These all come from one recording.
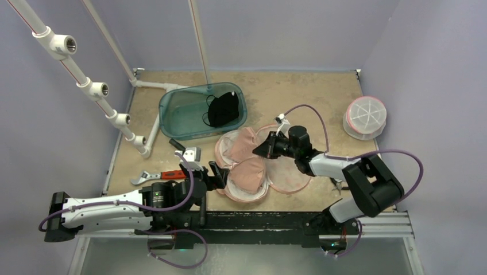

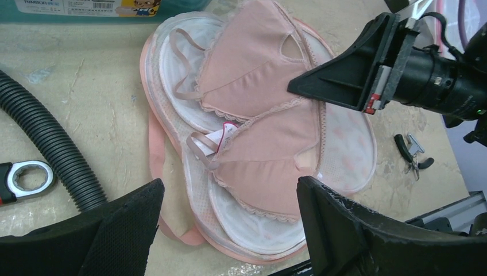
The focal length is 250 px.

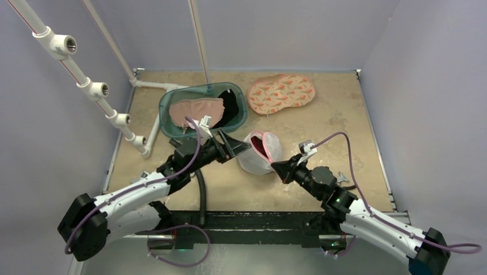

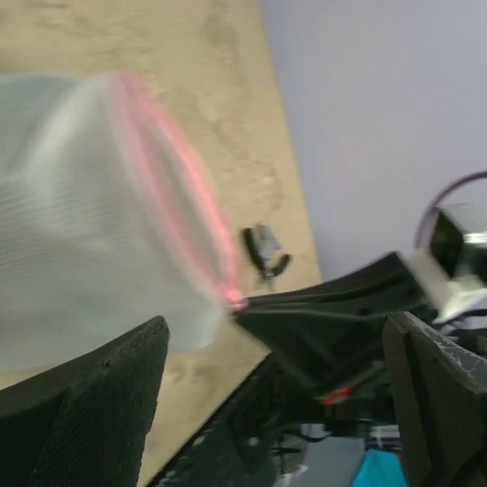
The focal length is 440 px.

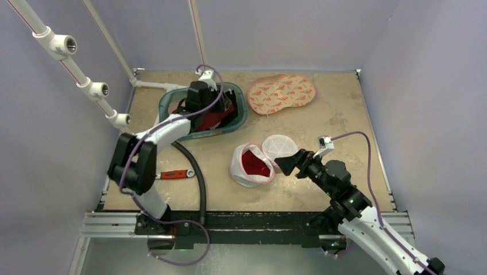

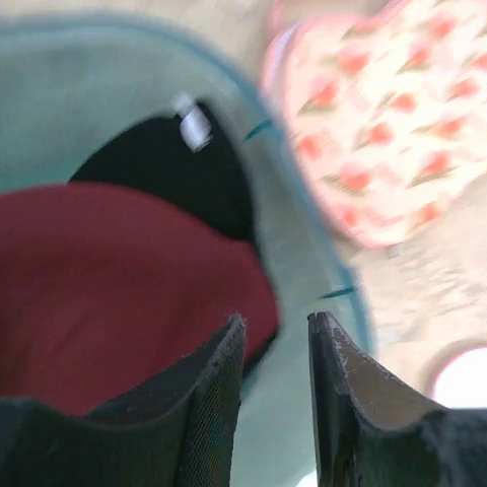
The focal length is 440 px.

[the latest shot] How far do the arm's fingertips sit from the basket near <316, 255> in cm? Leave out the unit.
9.0
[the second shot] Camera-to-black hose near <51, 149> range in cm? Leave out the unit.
21.0
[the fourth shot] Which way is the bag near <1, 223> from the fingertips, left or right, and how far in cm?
10.8 to the left
